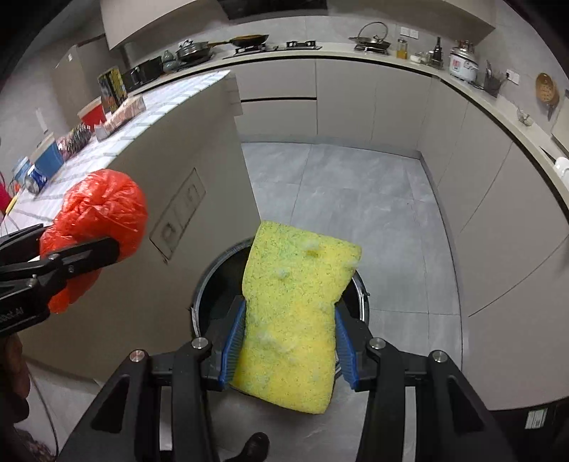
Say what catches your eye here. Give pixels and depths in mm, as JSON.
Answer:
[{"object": "round black bin", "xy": [213, 302], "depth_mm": 329}, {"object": "yellow-green foam sponge", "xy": [295, 316], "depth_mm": 103}]

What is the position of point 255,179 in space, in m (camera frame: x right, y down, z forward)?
(-0.219, -0.462, 1.476)

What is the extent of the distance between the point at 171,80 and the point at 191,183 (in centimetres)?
174.9

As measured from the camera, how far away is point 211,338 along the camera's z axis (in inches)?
3.18

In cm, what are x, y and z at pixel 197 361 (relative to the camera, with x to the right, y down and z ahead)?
(-3.2, 4.2, 6.6)

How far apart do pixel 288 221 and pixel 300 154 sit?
693 millimetres

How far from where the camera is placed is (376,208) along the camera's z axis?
1236 millimetres

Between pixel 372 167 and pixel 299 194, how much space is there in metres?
0.622

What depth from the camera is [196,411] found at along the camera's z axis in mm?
44

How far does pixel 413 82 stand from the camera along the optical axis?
97.8cm

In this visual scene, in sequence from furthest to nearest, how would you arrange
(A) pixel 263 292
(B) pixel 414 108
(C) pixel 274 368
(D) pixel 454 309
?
(B) pixel 414 108 → (D) pixel 454 309 → (A) pixel 263 292 → (C) pixel 274 368

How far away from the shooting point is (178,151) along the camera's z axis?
345 mm

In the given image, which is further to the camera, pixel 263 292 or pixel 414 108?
pixel 414 108

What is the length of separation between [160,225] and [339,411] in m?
0.901

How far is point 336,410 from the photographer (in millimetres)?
681

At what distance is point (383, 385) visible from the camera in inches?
2.09

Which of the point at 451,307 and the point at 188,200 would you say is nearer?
the point at 188,200

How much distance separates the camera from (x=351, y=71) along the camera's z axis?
1071 mm
